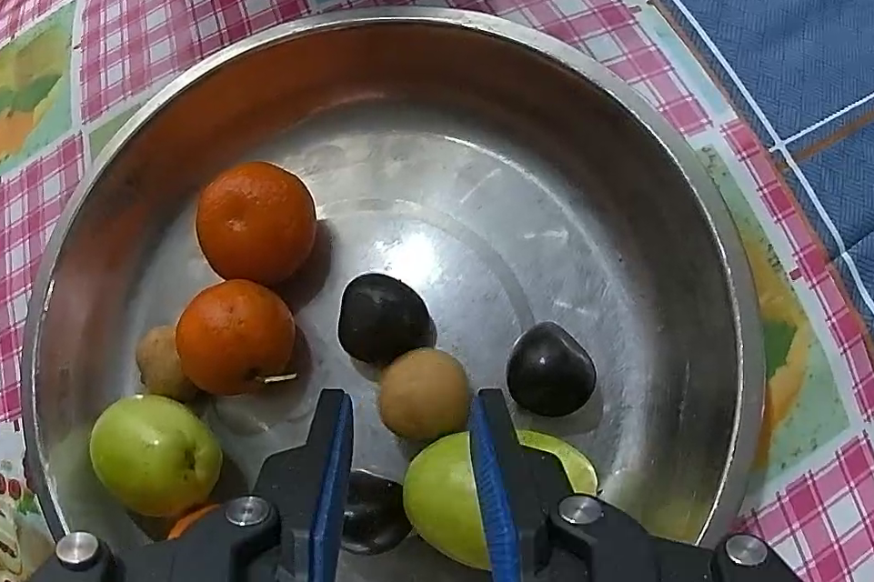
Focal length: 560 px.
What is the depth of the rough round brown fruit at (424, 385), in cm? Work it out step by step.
Real size ~ 2.6 cm
Endpoints: (424, 348), (424, 440)
Apparent size = 440 - 348 = 92 px
Distance = focal length * real size / apparent size = 560 * 2.6 / 92 = 15.8 cm
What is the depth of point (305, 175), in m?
0.201
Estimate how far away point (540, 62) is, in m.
0.166
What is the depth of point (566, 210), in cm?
17.9
